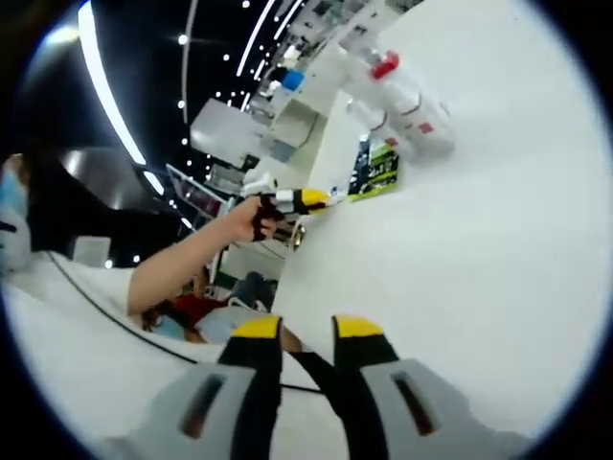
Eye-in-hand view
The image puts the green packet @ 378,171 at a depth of 31.0 cm.
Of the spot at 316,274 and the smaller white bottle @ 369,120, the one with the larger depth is the spot at 316,274.
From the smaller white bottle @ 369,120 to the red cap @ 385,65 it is 7.4 cm.
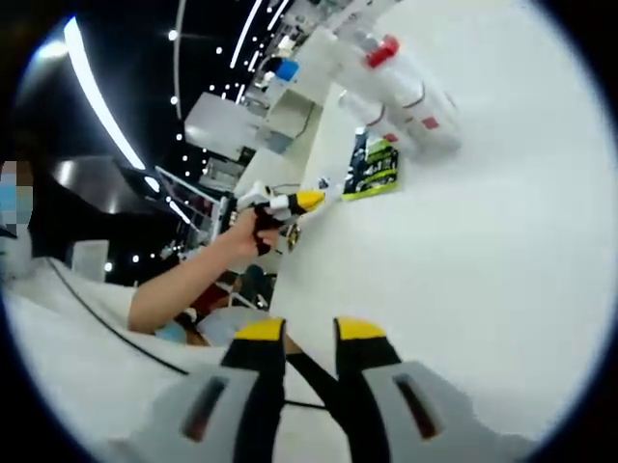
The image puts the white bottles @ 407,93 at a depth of 13.2 cm.
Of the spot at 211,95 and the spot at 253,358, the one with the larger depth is the spot at 211,95.
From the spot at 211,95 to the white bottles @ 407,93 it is 511.4 cm.
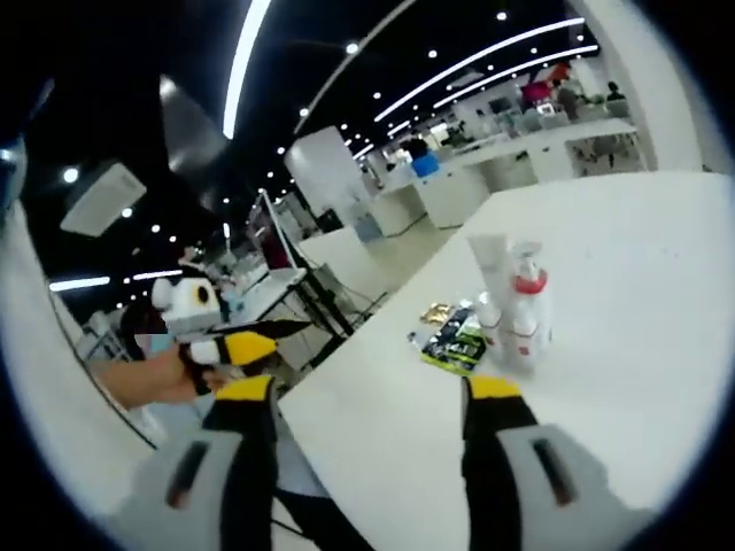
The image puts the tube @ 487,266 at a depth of 27.5 cm.
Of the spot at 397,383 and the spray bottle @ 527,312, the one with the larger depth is the spot at 397,383.
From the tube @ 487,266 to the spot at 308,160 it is 470.2 cm.
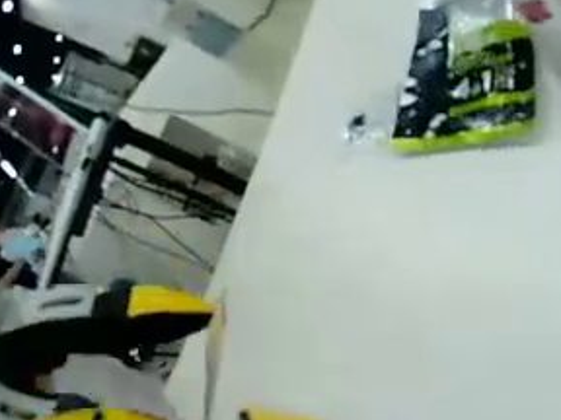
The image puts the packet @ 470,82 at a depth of 24.4 cm.
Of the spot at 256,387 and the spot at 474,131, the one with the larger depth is the spot at 256,387.
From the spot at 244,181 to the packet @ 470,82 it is 61.7 cm.
